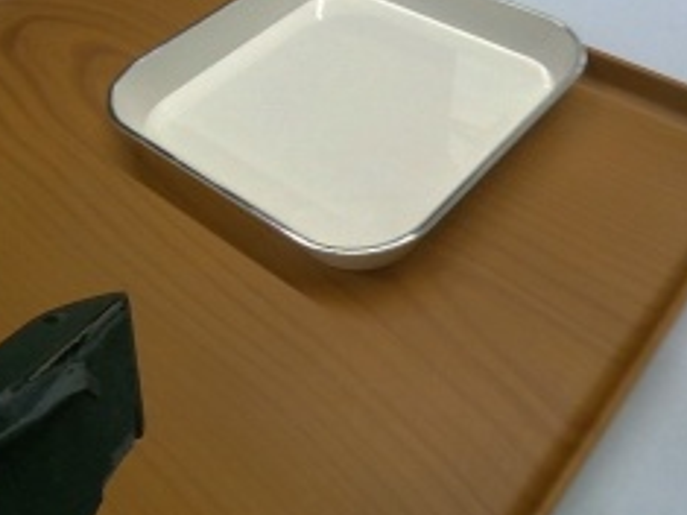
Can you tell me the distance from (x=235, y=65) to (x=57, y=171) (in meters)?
0.09

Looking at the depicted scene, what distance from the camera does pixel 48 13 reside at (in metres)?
0.34

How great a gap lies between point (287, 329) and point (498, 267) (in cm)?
7.2

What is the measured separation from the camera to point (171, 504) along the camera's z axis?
17.7cm

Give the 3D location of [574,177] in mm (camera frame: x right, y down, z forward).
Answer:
(85, -30, 230)

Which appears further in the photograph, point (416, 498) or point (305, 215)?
point (305, 215)

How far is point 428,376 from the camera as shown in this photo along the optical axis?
0.19 metres

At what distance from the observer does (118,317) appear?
85 millimetres

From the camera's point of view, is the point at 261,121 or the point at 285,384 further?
the point at 261,121

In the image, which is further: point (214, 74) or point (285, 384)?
point (214, 74)

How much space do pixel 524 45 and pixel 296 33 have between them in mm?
105

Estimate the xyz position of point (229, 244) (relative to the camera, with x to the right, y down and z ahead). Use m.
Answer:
(-0.040, -0.005, 0.231)

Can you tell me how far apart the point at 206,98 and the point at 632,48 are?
18.9 centimetres

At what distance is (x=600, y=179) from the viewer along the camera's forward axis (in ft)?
0.75

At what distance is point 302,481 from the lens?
0.18 m

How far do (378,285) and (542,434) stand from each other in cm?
7.1

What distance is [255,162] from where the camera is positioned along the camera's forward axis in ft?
0.83

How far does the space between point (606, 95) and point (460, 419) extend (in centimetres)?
15.4

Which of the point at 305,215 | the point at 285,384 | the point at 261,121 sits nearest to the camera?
the point at 285,384

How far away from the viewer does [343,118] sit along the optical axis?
0.26m

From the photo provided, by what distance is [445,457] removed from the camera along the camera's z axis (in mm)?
174

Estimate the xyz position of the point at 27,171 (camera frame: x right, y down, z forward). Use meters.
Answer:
(-0.127, -0.035, 0.267)

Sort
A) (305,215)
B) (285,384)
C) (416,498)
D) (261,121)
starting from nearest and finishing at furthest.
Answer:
(416,498) < (285,384) < (305,215) < (261,121)
